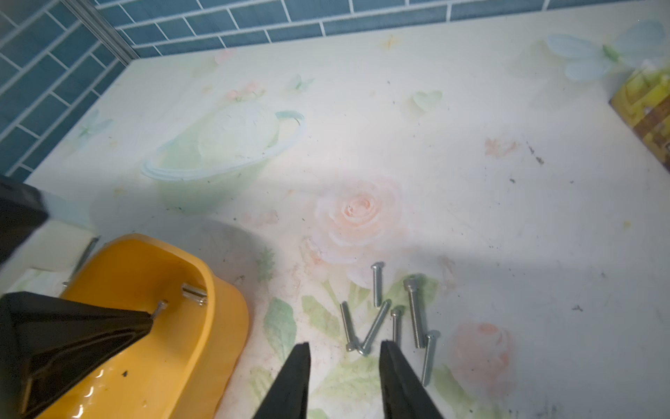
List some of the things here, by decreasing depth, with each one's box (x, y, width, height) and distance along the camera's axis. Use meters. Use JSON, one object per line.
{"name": "silver metal screw", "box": [371, 262, 14, 46], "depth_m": 0.212}
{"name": "silver metal screw", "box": [403, 275, 22, 73], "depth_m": 0.195}
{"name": "silver metal screw", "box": [390, 308, 12, 37], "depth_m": 0.193}
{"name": "silver metal screw", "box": [340, 301, 19, 51], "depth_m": 0.189}
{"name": "silver metal screw", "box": [357, 300, 34, 56], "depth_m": 0.188}
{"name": "silver metal screw", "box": [422, 332, 13, 55], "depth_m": 0.180}

